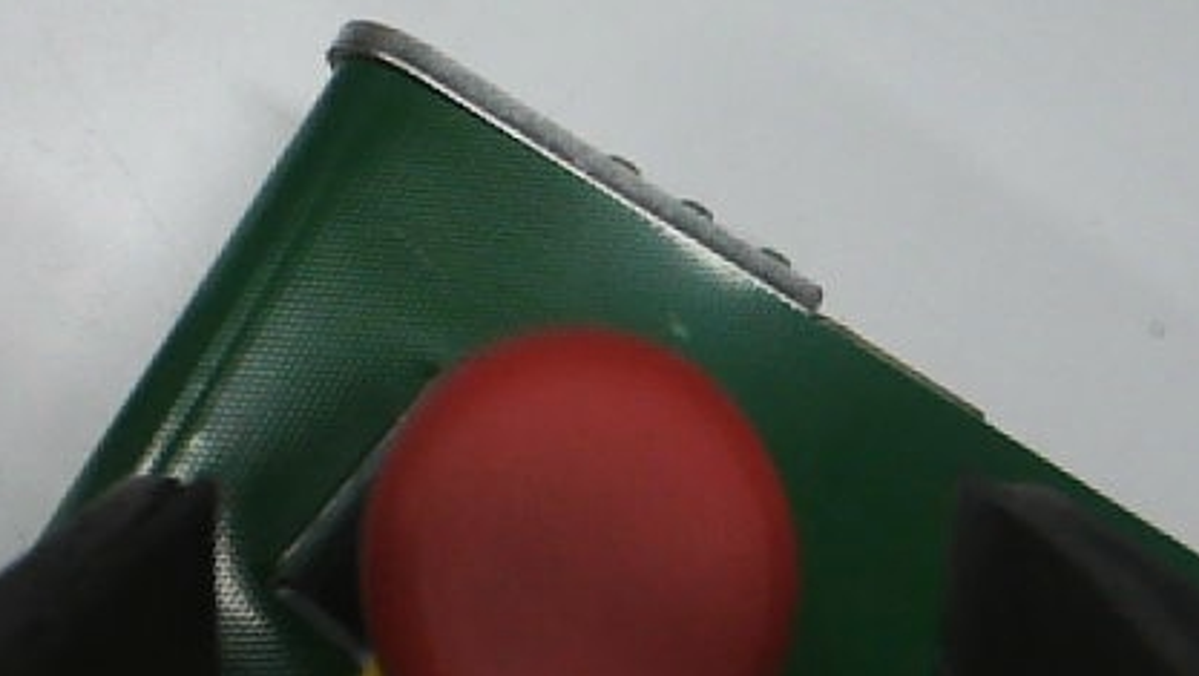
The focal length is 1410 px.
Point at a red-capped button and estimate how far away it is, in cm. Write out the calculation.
Position in the image: (579, 579)
Edge pixels: (363, 572), (795, 572)
Apparent size = 795 - 363 = 432 px
Real size ≈ 4.2 cm
Distance = focal length × real size / apparent size = 1410 × 4.2 / 432 = 13.7 cm
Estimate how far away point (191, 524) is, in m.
0.11
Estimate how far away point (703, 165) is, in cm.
28.8
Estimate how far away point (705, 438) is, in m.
0.14
